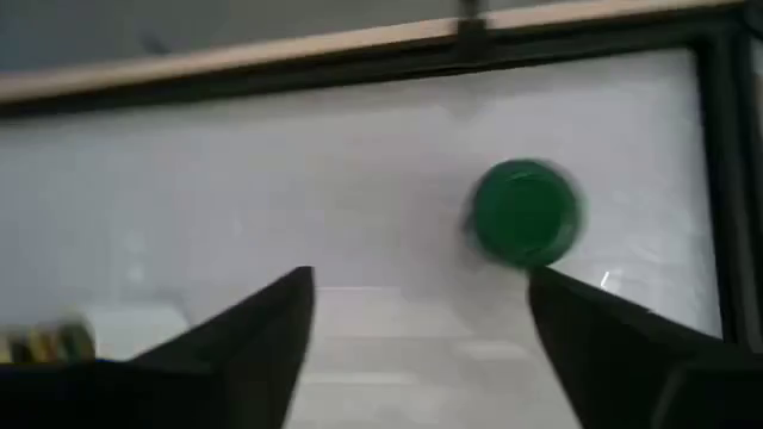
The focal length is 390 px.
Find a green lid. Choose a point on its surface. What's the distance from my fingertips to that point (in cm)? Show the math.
Where the fingertips would meet: pixel (425, 282), depth ≈ 10.9 cm
Green lid: pixel (526, 213), depth ≈ 15.5 cm
Ahead = object depth − fingertip depth = 15.5 − 10.9 = 4.6 cm
Right of the fingertips ≈ 4.5 cm
Down from the fingertips ≈ -1.9 cm
Distance = √(ahead² + right² + down²) = √(4.6² + 4.5² + (-1.9)²) = 6.7 cm
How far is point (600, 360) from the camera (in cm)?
7.5
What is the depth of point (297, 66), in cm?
29.0
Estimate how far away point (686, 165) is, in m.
0.239
